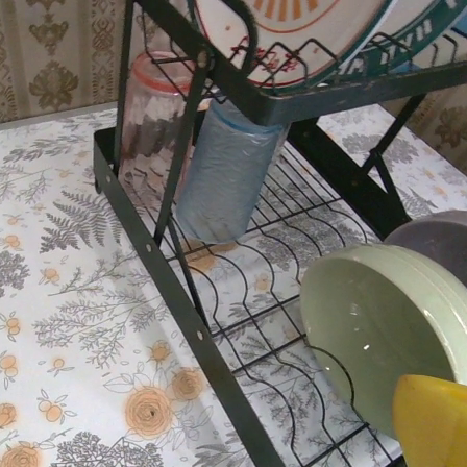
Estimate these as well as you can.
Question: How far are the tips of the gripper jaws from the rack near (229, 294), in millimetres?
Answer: 337 millimetres

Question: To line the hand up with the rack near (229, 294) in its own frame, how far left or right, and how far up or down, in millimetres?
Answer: right by 51 millimetres, down by 155 millimetres

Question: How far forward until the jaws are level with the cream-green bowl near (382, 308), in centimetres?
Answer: 21.4 centimetres

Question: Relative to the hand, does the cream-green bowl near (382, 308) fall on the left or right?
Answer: right

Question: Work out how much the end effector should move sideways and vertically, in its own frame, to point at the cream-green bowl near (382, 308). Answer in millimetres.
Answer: right by 167 millimetres, down by 119 millimetres

